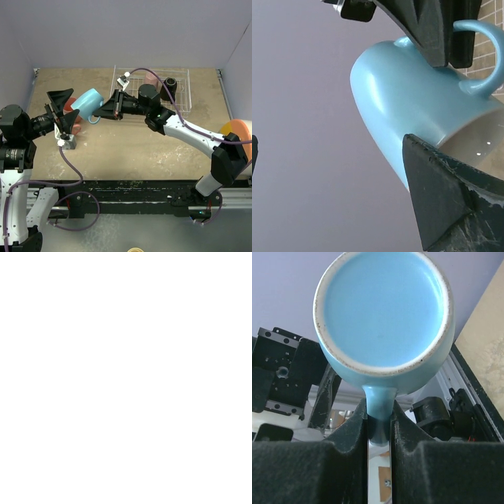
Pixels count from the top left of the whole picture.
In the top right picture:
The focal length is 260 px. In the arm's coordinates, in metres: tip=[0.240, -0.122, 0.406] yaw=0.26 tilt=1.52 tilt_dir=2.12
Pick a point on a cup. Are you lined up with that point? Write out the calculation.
Cup: at (421, 104)
Where the gripper would land, going straight down: (397, 146)
Error right in the picture ~ 0.015 m
Error up in the picture ~ 0.023 m
Picture right, in the arm's axes = (cos(yaw), sin(yaw)) = (cos(0.26), sin(0.26)) = (0.966, 0.257)
Picture up, in the arm's axes = (-sin(yaw), cos(yaw)) = (-0.257, 0.966)
Move = error right * picture right + error up * picture up = 0.015 * (0.966, 0.257) + 0.023 * (-0.257, 0.966) = (0.009, 0.026) m
Goal = tip + move = (0.240, -0.122) + (0.009, 0.026) = (0.249, -0.096) m
Length of the move = sqrt(0.009**2 + 0.026**2) = 0.028 m
Lined up (within 0.02 m)? 0.028 >= 0.02, so no
